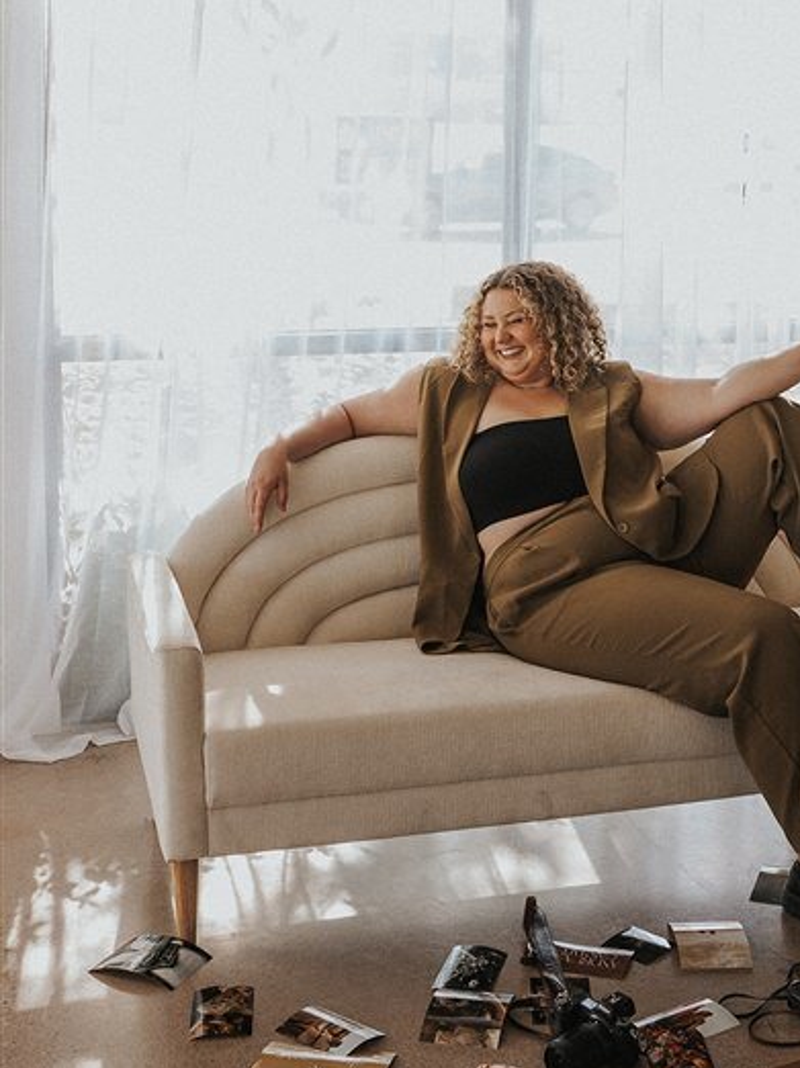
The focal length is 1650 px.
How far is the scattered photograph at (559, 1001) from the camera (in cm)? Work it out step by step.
Edge pixels: (513, 1005), (596, 1005)
True size ≈ 14.7 cm
Size in pixels = 596 - 513 = 83 px
Depth = focal length · true size / size in pixels = 1650 · 14.7 / 83 = 292.2 cm
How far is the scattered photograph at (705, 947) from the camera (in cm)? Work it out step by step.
Edge pixels: (673, 948), (750, 946)
True size ≈ 14.8 cm
Size in pixels = √((750 - 673)² + (948 - 946)²) = 77 px
Depth = focal length · true size / size in pixels = 1650 · 14.8 / 77 = 317.1 cm
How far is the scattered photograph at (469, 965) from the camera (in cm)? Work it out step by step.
Edge pixels: (432, 988), (507, 954)
True size ≈ 15.1 cm
Size in pixels = √((507 - 432)² + (988 - 954)²) = 82 px
Depth = focal length · true size / size in pixels = 1650 · 15.1 / 82 = 303.8 cm
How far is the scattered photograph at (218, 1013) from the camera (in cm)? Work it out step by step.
Edge pixels: (190, 1013), (254, 1013)
True size ≈ 11.1 cm
Size in pixels = 254 - 190 = 64 px
Depth = focal length · true size / size in pixels = 1650 · 11.1 / 64 = 286.2 cm
